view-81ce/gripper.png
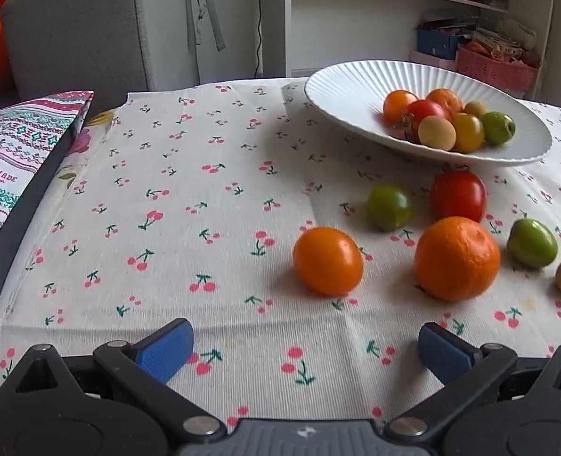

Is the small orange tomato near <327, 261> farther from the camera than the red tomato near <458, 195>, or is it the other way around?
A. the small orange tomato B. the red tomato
B
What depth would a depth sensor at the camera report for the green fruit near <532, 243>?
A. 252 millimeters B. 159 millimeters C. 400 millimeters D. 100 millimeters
B
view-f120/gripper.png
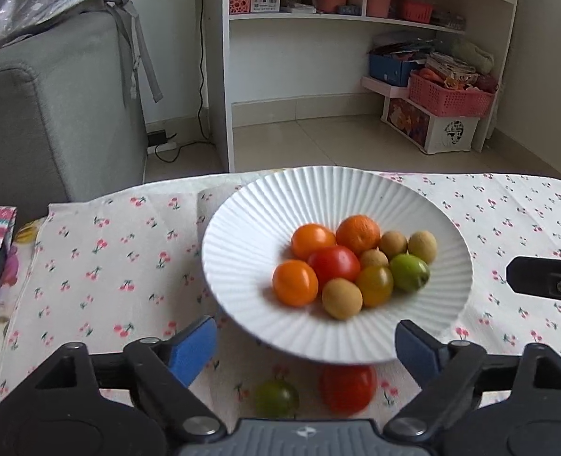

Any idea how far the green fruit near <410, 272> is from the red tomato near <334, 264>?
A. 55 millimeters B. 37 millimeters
A
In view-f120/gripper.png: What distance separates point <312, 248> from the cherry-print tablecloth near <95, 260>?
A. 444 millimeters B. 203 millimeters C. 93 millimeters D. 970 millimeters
B
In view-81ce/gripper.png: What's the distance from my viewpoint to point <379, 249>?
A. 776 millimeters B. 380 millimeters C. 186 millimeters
C
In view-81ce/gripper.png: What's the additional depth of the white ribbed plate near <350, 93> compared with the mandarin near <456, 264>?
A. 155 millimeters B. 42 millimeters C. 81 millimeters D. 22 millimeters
A
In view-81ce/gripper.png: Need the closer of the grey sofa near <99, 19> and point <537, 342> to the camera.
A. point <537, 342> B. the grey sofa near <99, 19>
A
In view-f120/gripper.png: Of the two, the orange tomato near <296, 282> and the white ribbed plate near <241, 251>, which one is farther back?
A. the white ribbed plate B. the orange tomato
A
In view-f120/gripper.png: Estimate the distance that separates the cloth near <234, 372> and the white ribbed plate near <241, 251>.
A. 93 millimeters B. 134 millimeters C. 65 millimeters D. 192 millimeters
A
